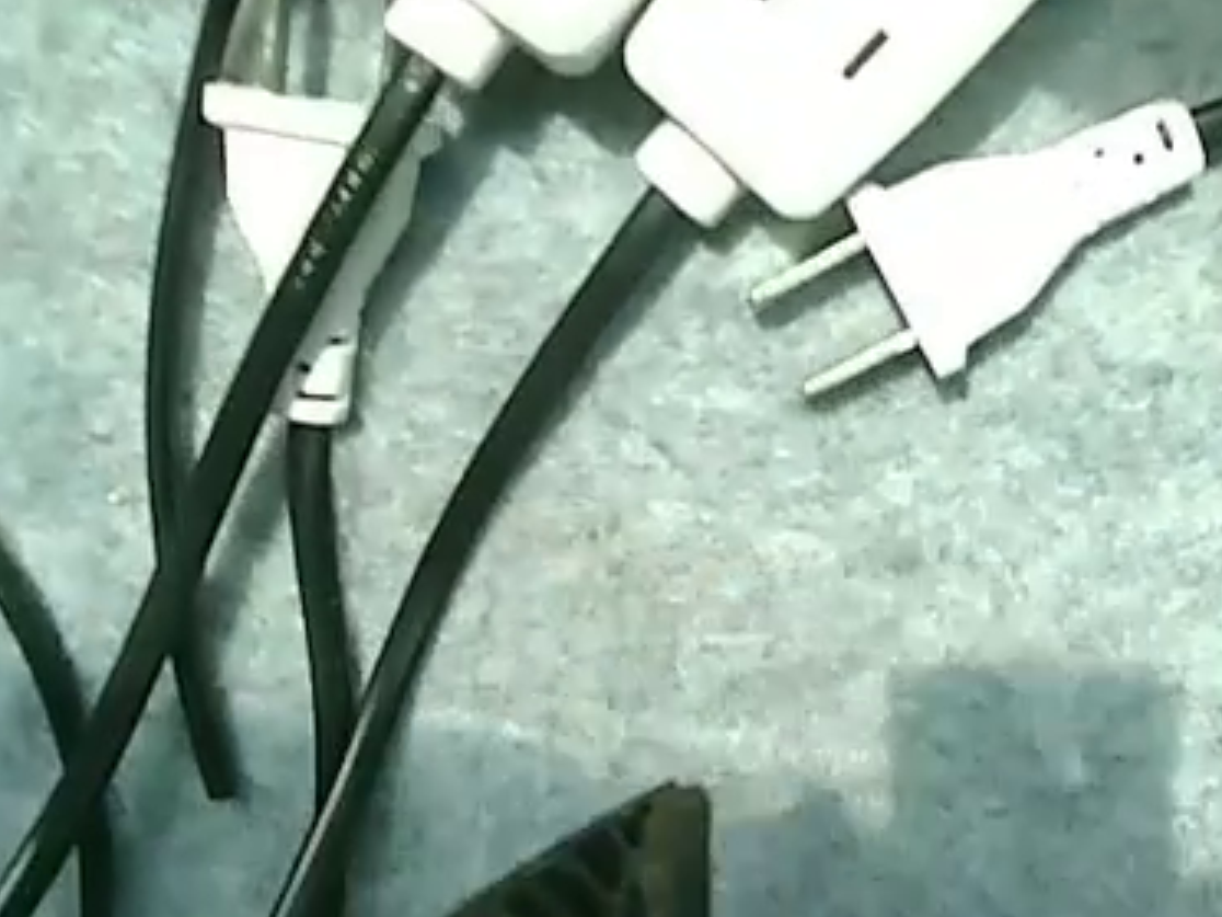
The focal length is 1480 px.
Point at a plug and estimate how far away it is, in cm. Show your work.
Pixel: (1006, 238)
Edges: (929, 169), (1036, 299)
Apparent span = sqrt((1036 - 929)**2 + (299 - 169)**2) = 168 px
Actual span ~ 2.0 cm
Depth = focal length * actual span / apparent span = 1480 * 2.0 / 168 = 17.6 cm
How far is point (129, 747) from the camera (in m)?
0.195
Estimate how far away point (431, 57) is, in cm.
15.7
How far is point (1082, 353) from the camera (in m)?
0.182
